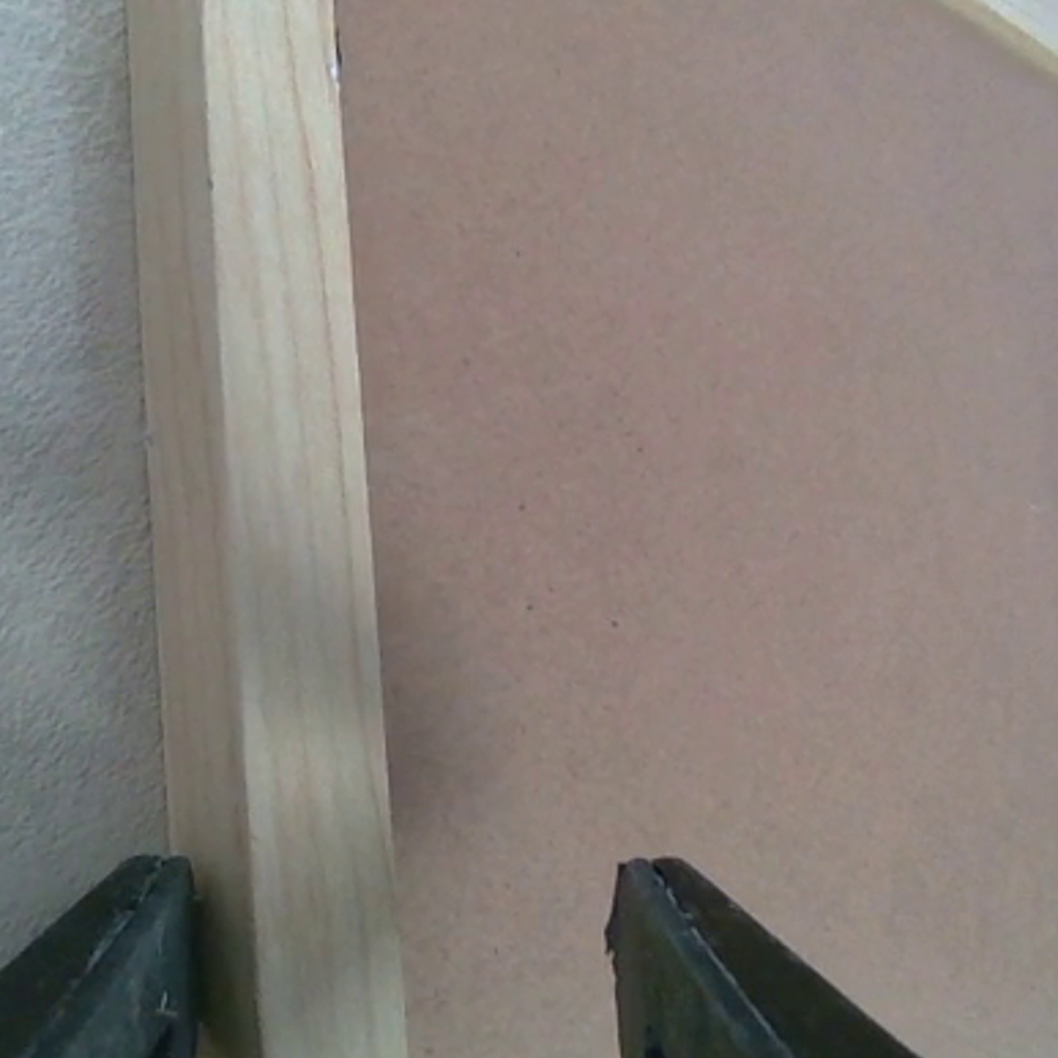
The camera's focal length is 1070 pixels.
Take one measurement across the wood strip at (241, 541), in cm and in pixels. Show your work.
Actual size: about 2.0 cm
Edge pixels: (157, 547), (370, 534)
Size in pixels = sqrt((370 - 157)^2 + (547 - 534)^2) = 213 px
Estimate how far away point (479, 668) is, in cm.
12.3
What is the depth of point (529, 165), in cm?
13.7
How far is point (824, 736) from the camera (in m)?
0.162
